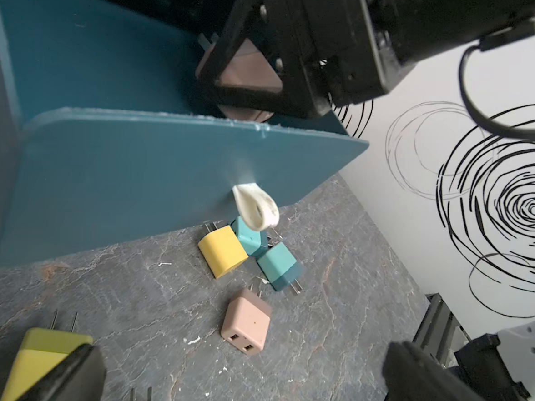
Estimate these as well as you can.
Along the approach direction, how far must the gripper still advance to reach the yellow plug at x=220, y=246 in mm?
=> About 205 millimeters, forward only.
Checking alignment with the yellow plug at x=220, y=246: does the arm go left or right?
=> Left, I think.
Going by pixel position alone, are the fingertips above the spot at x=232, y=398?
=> Yes.
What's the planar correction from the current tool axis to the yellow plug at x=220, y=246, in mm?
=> The in-plane displacement from the gripper axis to the yellow plug at x=220, y=246 amounts to 25 millimeters to the left and 120 millimeters down.
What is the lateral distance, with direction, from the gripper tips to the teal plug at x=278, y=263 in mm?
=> It comes to 43 millimeters to the right.
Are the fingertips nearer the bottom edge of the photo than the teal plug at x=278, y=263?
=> Yes.
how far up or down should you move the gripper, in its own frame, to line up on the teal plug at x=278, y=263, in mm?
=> In the gripper frame, the vertical correction needed to align with the teal plug at x=278, y=263 is 165 millimeters down.
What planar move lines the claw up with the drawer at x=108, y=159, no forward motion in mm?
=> I'd say 34 millimeters to the left and 58 millimeters up.
